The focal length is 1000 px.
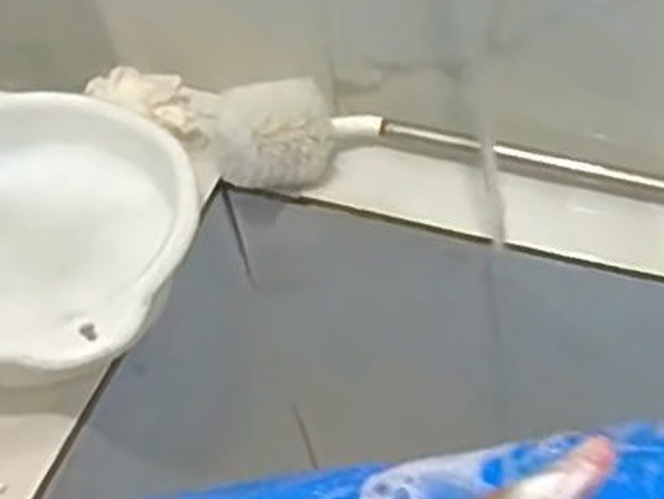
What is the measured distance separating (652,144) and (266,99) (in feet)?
0.862

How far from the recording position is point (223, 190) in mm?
766

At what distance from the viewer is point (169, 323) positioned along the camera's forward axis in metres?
0.811

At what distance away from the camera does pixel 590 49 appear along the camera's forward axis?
63.8 centimetres

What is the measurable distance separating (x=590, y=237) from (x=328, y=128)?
0.202m

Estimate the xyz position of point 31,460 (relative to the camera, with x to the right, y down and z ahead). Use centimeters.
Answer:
(-17.0, 12.4, 62.0)

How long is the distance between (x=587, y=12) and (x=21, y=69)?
0.423 meters

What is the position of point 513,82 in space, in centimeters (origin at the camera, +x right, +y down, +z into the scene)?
(12.6, -11.6, 68.6)

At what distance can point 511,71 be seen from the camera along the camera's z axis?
2.237 ft

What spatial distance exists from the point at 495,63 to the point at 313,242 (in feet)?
0.690

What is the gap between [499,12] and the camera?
2.167 feet

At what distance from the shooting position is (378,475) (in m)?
0.411

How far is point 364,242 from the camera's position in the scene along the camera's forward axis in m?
0.799

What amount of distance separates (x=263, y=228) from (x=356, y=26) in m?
0.172

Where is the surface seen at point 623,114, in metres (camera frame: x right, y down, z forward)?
(0.196, -0.092, 0.653)

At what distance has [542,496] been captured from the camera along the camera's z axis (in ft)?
1.046

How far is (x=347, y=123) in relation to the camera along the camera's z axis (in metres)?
0.740

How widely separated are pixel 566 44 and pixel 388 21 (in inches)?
5.01
